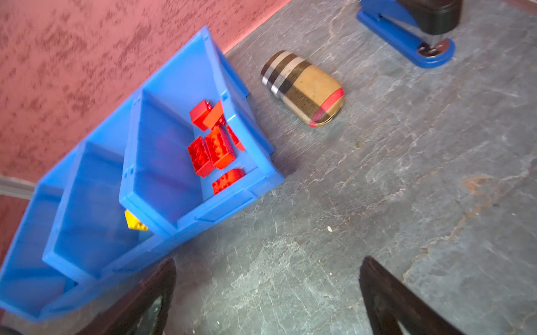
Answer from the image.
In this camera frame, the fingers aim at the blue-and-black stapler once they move up.
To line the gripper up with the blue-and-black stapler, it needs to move 6.6 inches to the right.
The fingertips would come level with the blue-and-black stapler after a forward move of 6.3 inches.
